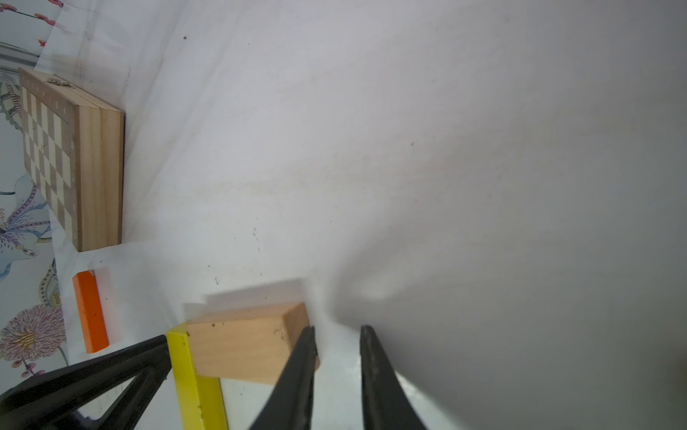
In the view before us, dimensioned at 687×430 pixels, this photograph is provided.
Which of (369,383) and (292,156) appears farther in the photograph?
(292,156)

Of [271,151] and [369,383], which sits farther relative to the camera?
[271,151]

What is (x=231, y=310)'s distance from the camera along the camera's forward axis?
14.1cm

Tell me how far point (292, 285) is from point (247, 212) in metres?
0.043

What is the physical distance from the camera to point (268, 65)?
4.38 inches

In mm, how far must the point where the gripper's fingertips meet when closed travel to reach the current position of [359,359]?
13

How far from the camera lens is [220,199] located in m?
0.138

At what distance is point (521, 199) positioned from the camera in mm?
67

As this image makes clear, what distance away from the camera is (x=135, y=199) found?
205 millimetres

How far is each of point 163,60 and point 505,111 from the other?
0.661 ft

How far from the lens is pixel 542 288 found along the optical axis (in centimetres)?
6.6

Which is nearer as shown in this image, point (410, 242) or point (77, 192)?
point (410, 242)

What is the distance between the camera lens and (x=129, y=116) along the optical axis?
0.200 metres

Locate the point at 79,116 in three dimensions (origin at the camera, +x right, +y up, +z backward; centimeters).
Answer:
(-19.3, 6.3, -18.1)

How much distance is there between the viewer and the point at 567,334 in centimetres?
6.4

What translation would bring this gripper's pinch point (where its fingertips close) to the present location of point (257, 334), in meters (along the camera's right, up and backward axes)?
(-0.036, -0.004, -0.014)

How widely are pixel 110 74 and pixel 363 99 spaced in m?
0.257

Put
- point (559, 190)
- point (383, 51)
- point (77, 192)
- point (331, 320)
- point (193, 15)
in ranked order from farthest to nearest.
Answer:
point (77, 192) > point (193, 15) > point (331, 320) > point (383, 51) > point (559, 190)

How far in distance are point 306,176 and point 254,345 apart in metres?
0.077

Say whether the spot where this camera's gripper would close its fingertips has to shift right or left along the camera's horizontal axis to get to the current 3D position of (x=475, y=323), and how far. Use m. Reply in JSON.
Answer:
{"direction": "right", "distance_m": 0.044}

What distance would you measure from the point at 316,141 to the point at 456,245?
64 mm

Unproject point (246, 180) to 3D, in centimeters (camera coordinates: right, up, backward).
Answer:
(-4.6, 1.3, -12.5)

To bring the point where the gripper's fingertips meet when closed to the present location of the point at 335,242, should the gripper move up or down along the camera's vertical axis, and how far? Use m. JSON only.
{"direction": "up", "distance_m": 0.037}

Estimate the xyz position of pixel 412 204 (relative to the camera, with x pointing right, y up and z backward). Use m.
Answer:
(0.026, 0.001, -0.082)

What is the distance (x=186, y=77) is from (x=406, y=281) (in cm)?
16.5

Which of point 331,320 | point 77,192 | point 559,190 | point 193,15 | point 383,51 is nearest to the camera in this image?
point 559,190

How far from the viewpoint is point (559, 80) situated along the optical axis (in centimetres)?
6.1
